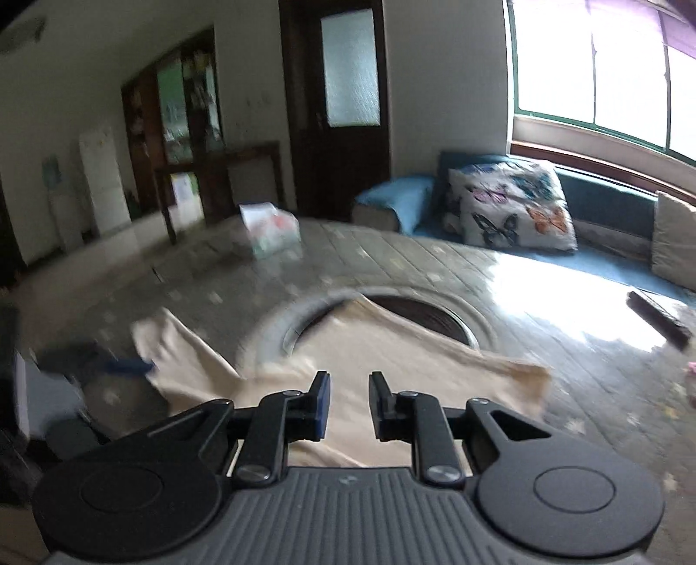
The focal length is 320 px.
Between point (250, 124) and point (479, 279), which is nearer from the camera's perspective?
point (479, 279)

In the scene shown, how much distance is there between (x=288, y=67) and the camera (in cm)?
201.3

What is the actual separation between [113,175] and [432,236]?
3903mm

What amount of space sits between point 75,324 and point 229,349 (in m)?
0.397

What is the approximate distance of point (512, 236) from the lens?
1.350m

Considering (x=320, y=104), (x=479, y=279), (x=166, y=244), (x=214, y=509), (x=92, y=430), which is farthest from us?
(x=166, y=244)

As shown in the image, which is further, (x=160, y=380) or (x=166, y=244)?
(x=166, y=244)

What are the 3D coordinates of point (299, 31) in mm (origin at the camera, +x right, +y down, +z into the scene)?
(-389, -2179, 1904)

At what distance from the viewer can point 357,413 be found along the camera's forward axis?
31.0cm

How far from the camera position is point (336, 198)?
8.385 ft

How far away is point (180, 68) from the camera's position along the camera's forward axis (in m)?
2.639

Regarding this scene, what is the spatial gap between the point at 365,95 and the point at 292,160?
31.52 inches

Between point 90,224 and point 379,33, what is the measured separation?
395.9cm

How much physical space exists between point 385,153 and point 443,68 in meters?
0.736

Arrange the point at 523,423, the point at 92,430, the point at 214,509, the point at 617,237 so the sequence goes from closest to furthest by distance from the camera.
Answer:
the point at 214,509 → the point at 523,423 → the point at 92,430 → the point at 617,237

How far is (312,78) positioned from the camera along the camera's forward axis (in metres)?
2.181

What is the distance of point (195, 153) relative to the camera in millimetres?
2781

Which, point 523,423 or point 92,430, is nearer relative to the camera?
point 523,423

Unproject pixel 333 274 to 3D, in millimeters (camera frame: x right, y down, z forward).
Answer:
(-25, -49, 563)

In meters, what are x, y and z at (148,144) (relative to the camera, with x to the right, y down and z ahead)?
(-2.603, -2.065, 3.283)

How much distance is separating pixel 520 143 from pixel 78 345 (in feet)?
7.629

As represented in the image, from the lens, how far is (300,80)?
83.75 inches

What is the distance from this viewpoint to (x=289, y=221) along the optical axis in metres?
0.672
